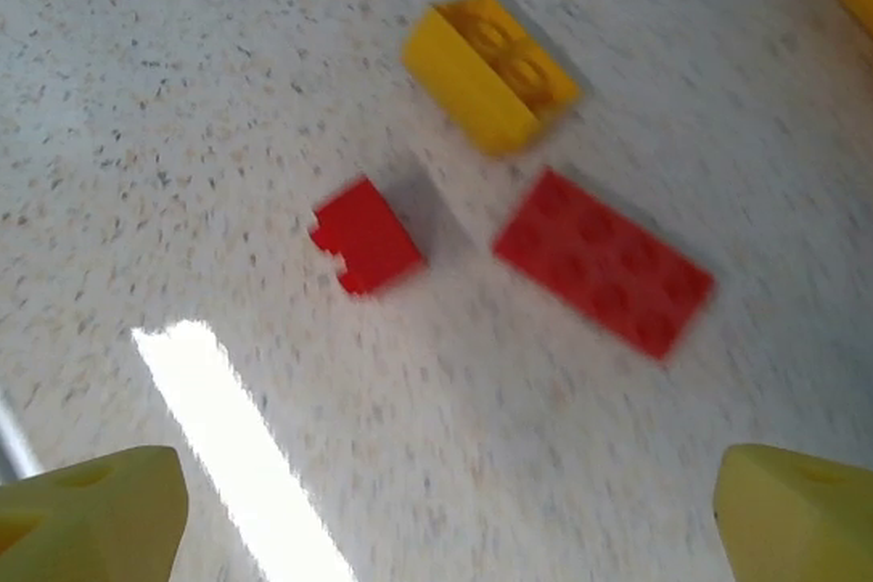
Would a coin placed midway between the flat red brick at <602, 261> and the small red brick at <365, 237> be on the right of the small red brick at <365, 237> in the photo?
yes
If a robot wrongly reported which side of the flat red brick at <602, 261> the small red brick at <365, 237> is on, what did it report, left or right?
right
